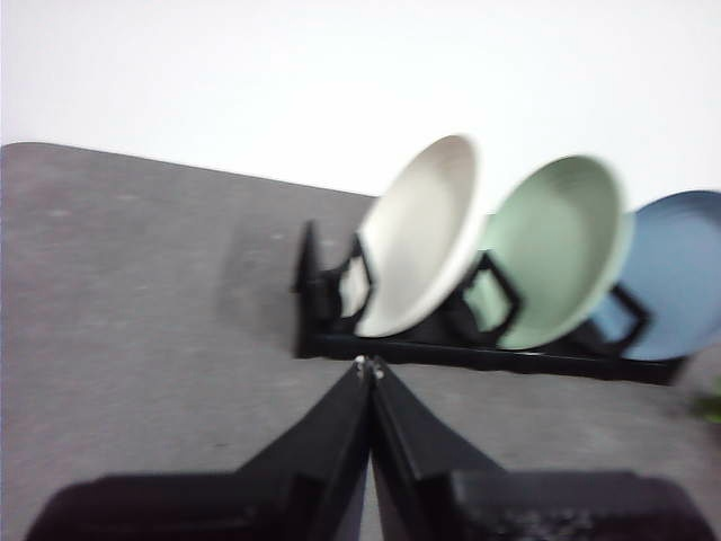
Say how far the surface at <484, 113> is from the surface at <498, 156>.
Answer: ~7.7 cm.
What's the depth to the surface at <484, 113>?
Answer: ~77.4 cm.
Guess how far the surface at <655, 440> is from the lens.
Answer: ~45.3 cm.
